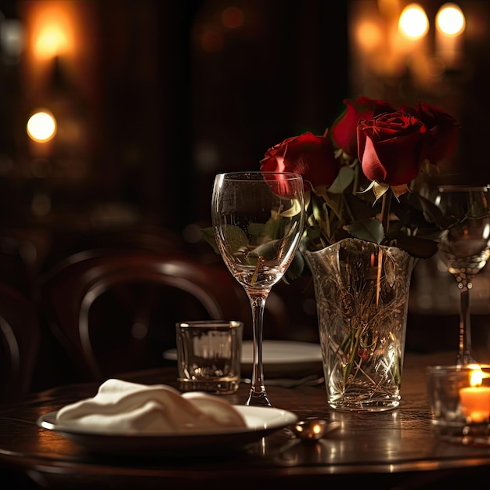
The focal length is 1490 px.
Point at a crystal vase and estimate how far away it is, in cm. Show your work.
Position in the image: (362, 321)
Edges: (359, 239), (364, 408)
Apparent size = √((364 - 359)² + (408 - 239)²) = 169 px
True size ≈ 17.7 cm
Depth = focal length · true size / apparent size = 1490 · 17.7 / 169 = 156.1 cm
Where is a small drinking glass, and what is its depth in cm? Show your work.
Position in the image: (209, 355)
Edges: (209, 391), (210, 320)
Apparent size = √((210 - 209)² + (391 - 320)²) = 71 px
True size ≈ 8.0 cm
Depth = focal length · true size / apparent size = 1490 · 8.0 / 71 = 167.9 cm
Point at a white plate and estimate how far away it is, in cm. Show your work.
Position in the image: (178, 442)
Edges: (40, 426), (296, 421)
Apparent size = √((296 - 40)² + (426 - 421)²) = 256 px
True size ≈ 21.8 cm
Depth = focal length · true size / apparent size = 1490 · 21.8 / 256 = 126.9 cm
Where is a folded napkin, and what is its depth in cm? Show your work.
Position in the image: (149, 410)
Edges: (61, 408), (241, 415)
Apparent size = √((241 - 61)² + (415 - 408)²) = 180 px
True size ≈ 15.8 cm
Depth = focal length · true size / apparent size = 1490 · 15.8 / 180 = 130.8 cm
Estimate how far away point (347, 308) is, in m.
1.556
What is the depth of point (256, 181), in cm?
149.1
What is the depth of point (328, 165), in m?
1.563
